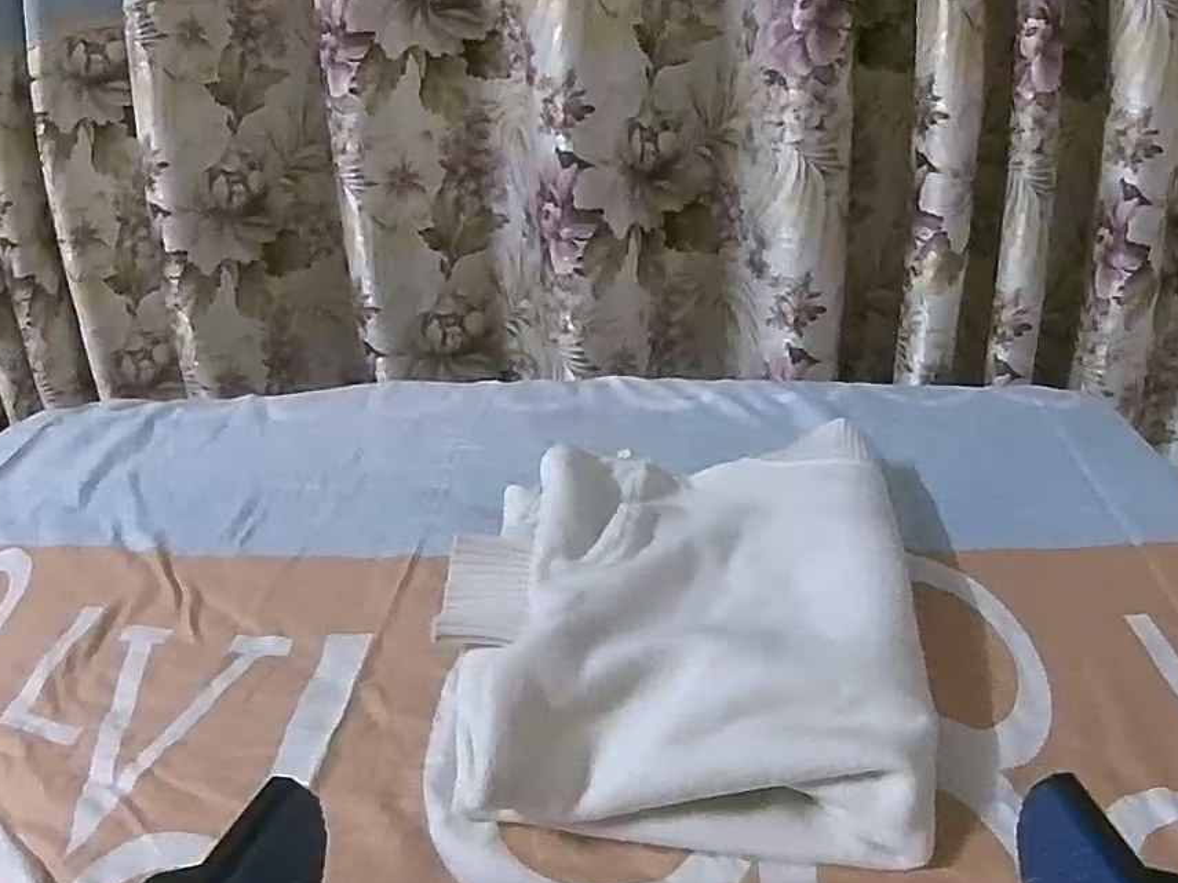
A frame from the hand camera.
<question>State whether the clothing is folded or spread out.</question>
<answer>Folded</answer>
<question>Any idea how wide the garment at pixel column 717, row 670 is? Answer in mm.</question>
<answer>189 mm</answer>
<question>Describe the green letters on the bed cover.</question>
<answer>The letters on the bed cover are white, not green.</answer>
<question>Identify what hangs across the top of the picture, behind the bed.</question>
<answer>It is a curtain with a floral pattern.</answer>
